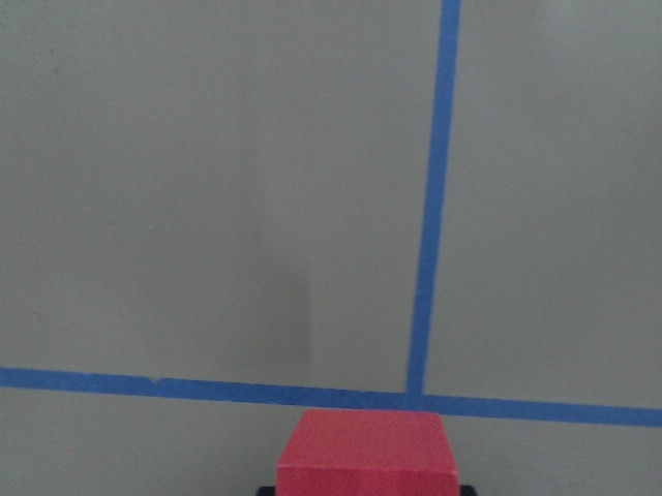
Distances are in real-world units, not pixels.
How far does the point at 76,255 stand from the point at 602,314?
0.28 metres

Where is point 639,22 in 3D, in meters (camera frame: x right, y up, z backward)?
(0.166, 0.123, -0.257)

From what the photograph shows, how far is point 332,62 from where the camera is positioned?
248 millimetres

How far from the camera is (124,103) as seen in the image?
24.3 cm

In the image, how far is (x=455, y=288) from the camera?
0.25 meters

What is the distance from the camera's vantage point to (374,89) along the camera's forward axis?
25.0 centimetres

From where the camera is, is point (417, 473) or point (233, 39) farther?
point (233, 39)

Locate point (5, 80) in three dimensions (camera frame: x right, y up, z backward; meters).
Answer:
(-0.163, 0.085, -0.239)

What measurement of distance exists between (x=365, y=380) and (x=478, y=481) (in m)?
0.08

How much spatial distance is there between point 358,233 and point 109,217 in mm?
127

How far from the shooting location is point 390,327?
0.825 ft

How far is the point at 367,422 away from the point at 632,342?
0.595 feet

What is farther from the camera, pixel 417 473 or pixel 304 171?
pixel 304 171

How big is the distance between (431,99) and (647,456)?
22.6 centimetres

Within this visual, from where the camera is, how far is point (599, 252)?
25.7 cm

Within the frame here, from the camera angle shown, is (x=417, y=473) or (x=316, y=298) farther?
(x=316, y=298)

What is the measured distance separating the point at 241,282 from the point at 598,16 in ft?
0.78

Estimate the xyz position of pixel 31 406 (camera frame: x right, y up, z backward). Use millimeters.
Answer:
(-151, -79, -241)

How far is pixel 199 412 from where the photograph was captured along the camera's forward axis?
0.808 ft

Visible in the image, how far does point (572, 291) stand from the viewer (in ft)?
0.84

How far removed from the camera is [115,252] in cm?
24.3
